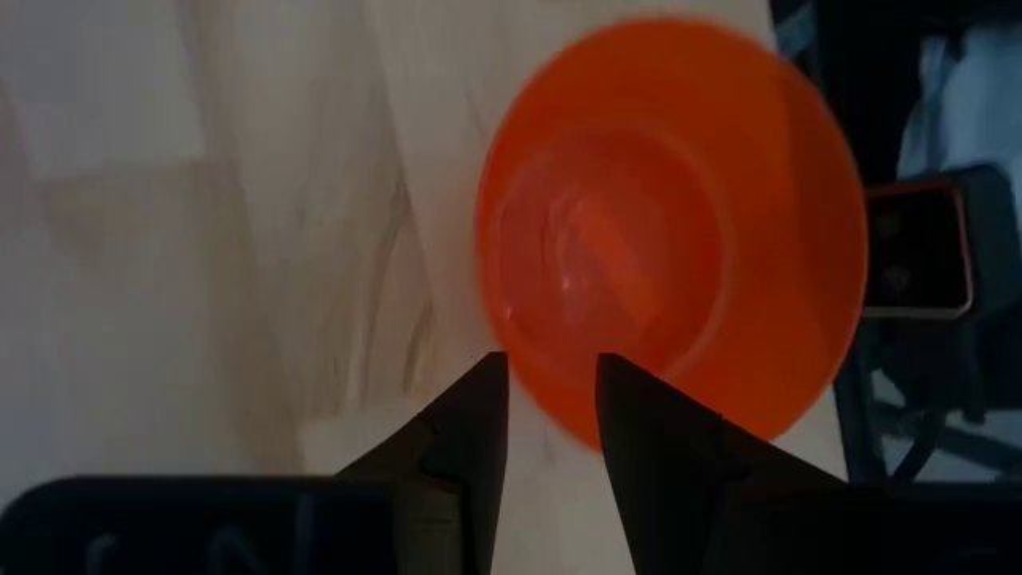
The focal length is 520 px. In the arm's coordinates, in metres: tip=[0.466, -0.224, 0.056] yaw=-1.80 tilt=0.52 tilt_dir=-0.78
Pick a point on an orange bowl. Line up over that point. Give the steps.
Orange bowl: at (673, 213)
Spot straight below the gripper: (496, 369)
Offset right in the picture ≈ 0.060 m
Offset up in the picture ≈ 0.052 m
Picture right, in the arm's axes = (cos(yaw), sin(yaw)) = (cos(-1.80), sin(-1.80)) = (-0.227, -0.974)
Picture up, in the arm's axes = (-sin(yaw), cos(yaw)) = (0.974, -0.227)
Move = offset right × picture right + offset up × picture up = 0.060 × (-0.227, -0.974) + 0.052 × (0.974, -0.227) = (0.037, -0.070) m
New position = tip + move = (0.466, -0.224) + (0.037, -0.070) = (0.503, -0.294) m
Distance to move = √(0.037² + (-0.070)²) = 0.079 m
Lined up before moving (within 0.02 m)? 0.079 ≥ 0.02, so no
